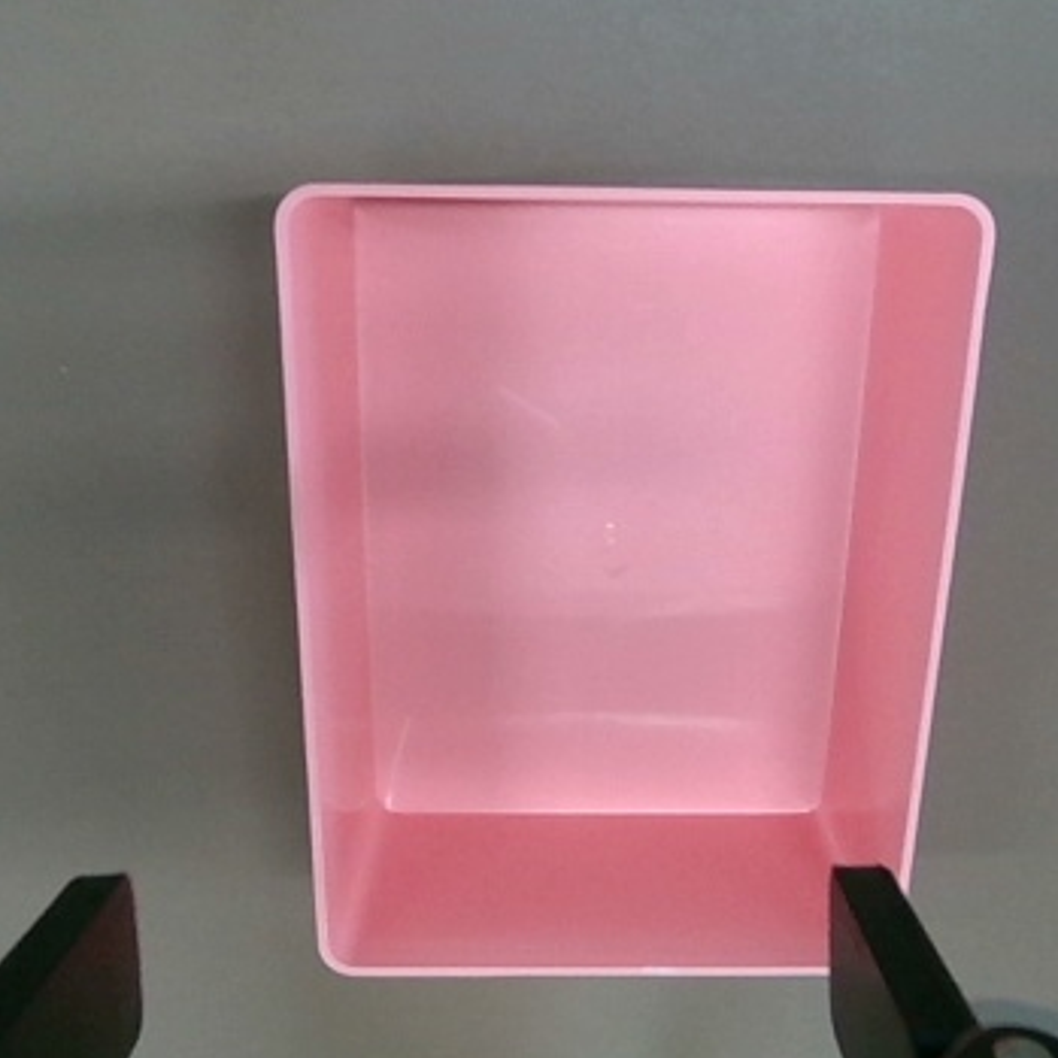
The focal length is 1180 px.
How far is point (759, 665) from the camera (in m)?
0.551
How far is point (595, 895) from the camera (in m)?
0.523
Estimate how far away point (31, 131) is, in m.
0.469
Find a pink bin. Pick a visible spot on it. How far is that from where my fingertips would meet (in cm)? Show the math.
Where the fingertips would meet: at (484, 889), depth ≈ 16.4 cm
Pink bin: at (632, 441), depth ≈ 51.4 cm
Ahead = object depth - fingertip depth = 51.4 - 16.4 = 35.0 cm
Right of the fingertips ≈ 4.1 cm
Down from the fingertips ≈ -6.9 cm
Total distance = √(ahead² + right² + down²) = √(35.0² + 4.1² + (-6.9)²) = 35.9 cm
